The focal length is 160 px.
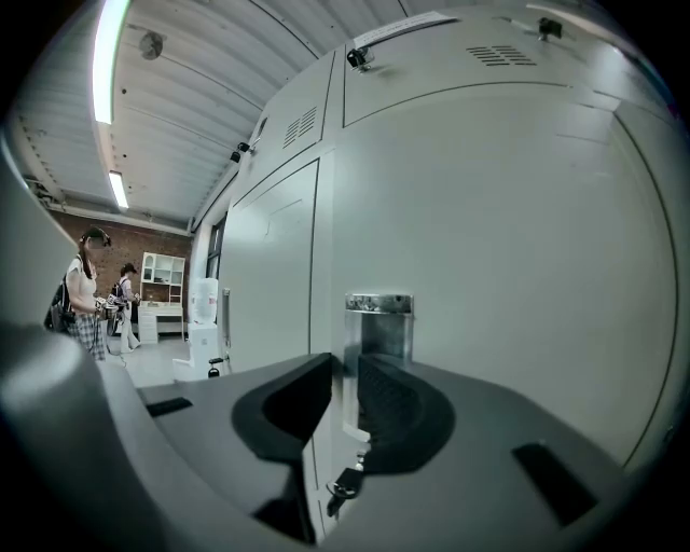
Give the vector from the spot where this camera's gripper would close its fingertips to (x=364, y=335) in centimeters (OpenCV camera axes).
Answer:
(2.1, -1.0, 0.1)

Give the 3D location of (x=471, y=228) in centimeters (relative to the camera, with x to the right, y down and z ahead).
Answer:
(8.9, -3.2, 9.5)

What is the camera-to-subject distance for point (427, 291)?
0.330 feet

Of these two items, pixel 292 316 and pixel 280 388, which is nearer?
pixel 280 388

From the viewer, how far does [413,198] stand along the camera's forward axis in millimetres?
107

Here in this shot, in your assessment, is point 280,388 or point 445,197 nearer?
point 280,388

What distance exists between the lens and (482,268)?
9.2 centimetres

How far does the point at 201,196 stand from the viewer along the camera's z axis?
7.650 feet

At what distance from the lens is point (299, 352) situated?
0.139 metres

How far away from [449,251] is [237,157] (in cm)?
42.5

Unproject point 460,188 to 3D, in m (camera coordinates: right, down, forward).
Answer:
(0.086, -0.063, 0.097)

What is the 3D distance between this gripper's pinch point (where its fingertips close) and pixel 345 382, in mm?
30

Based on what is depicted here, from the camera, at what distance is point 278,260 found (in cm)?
16.9

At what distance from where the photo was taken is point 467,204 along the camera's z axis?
9.6 centimetres

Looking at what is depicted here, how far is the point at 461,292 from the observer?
9.5 cm

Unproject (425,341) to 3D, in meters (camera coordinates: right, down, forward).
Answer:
(0.054, 0.045, 0.098)

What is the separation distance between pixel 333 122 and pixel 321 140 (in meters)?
0.029

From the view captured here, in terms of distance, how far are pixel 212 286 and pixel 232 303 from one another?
64.92 inches

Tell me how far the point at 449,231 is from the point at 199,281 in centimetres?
199.0

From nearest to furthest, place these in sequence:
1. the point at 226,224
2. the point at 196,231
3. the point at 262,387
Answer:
the point at 262,387, the point at 226,224, the point at 196,231

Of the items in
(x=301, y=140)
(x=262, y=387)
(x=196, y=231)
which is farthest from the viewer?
(x=196, y=231)

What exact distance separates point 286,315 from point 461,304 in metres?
0.150

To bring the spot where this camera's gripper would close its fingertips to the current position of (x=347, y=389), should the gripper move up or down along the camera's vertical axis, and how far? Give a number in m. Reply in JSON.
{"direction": "down", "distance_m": 0.035}

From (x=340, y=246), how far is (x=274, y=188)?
6.01 inches

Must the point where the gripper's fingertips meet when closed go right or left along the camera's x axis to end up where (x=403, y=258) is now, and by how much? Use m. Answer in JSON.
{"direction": "right", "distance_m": 0.047}

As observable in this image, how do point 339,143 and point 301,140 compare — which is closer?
point 339,143

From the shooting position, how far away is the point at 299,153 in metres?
0.179
